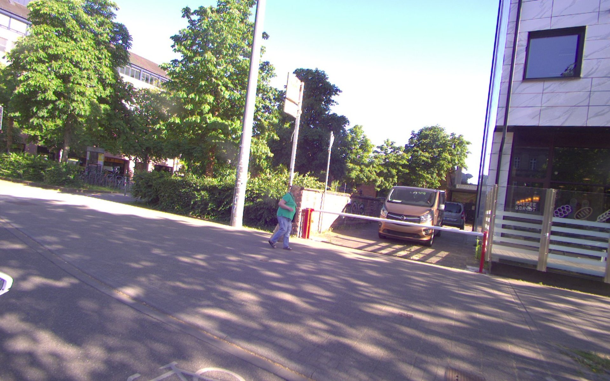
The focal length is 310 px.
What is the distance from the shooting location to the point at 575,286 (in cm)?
694

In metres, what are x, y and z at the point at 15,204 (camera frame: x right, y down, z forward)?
(-10.08, 0.19, 10.86)

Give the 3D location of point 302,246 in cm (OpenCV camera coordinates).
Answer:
(-9, 126, 860)

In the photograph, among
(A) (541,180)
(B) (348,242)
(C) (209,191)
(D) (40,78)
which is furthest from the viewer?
(D) (40,78)

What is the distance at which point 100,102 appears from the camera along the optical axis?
20.6m

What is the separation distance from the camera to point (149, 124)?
32.5m

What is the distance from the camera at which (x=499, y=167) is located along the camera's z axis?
11298mm

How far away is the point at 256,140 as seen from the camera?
13620 millimetres

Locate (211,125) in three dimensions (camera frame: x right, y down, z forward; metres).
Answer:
(-3.63, -2.70, 12.03)

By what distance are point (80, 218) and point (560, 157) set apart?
1649 centimetres

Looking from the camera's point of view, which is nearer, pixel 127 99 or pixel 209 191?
pixel 209 191

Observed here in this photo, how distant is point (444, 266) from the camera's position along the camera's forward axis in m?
8.12

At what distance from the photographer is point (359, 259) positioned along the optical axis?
25.2ft

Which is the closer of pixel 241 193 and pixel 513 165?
pixel 241 193

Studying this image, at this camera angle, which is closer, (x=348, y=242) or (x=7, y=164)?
(x=348, y=242)

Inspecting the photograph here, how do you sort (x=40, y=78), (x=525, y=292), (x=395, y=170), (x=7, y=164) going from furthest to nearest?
(x=395, y=170), (x=7, y=164), (x=40, y=78), (x=525, y=292)

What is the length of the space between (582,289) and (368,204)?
8.97 m

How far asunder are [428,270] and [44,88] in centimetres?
2082

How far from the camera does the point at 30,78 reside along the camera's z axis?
668 inches

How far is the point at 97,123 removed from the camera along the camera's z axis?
62.1 ft

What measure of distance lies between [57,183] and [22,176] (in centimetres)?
355

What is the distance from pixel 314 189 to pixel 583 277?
720 cm

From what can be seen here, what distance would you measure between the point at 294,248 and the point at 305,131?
15.3 metres
